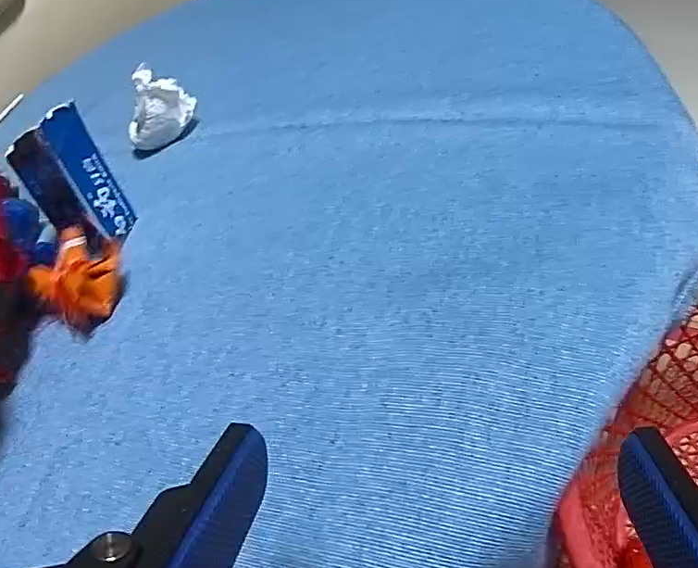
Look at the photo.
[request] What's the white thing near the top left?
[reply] It looks like a crumpled piece of paper or tissue.
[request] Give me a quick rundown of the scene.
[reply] A rounded surface covered in blue fabric fills most of the view, with a crumpled white wad, a dark blue box and an orange crumpled item on the left. A red mesh basket or bin sits at the lower right. Two dark gripper fingers show at the bottom.
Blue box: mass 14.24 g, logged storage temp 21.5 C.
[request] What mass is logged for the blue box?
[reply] The blue box's mass is logged as 14.24 g.
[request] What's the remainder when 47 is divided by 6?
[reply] It's 5.
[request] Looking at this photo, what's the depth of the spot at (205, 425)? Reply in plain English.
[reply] I'd say 226 millimetres.
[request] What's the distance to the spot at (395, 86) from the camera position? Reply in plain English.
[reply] I'd estimate 373 millimetres.
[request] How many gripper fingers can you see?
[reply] Two gripper fingers are visible.
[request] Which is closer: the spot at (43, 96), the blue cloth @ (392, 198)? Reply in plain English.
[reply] The blue cloth @ (392, 198) is in front.
